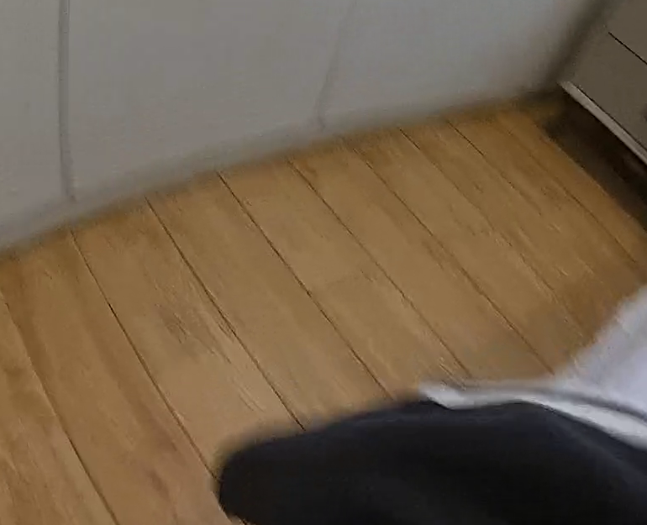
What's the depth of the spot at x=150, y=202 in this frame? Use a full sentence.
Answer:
Seen from the camera, the spot at x=150, y=202 lies at a depth of 93.8 cm.
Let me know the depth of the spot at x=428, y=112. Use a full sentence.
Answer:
In this image, the depth of the spot at x=428, y=112 is roughly 119.5 cm.
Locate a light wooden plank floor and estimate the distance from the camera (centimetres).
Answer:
x=82, y=338, 77.1 cm
